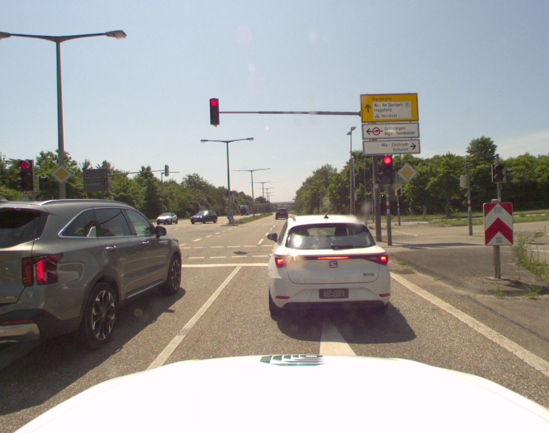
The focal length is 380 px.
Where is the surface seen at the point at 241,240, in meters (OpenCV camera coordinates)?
(-1.68, 1.21, 19.50)

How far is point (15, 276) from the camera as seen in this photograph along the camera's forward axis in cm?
362

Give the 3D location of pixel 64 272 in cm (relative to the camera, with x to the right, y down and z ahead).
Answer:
(-210, 55, 393)

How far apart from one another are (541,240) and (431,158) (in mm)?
52648

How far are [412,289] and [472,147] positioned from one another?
56467 millimetres

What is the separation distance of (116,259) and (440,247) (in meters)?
11.0

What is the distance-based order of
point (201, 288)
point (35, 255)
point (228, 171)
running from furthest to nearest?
point (228, 171)
point (201, 288)
point (35, 255)

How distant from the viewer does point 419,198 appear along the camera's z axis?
180ft

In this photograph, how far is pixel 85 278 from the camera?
416 cm

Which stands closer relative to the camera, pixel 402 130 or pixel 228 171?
pixel 402 130

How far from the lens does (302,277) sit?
191 inches

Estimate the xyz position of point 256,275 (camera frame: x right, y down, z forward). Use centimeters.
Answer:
(-42, 137, 905)

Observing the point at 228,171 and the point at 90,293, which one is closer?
the point at 90,293

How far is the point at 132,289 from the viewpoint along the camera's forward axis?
5439 millimetres

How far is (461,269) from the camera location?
7.45m

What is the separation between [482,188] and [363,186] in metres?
16.4

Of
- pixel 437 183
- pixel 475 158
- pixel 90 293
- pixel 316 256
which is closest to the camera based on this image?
pixel 90 293

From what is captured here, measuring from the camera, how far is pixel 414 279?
7866 mm

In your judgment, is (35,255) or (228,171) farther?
(228,171)

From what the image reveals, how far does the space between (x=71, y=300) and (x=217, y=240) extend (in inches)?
653

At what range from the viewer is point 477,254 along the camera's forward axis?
34.3ft

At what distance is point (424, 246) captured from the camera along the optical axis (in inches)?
545

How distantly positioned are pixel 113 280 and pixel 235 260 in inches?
280
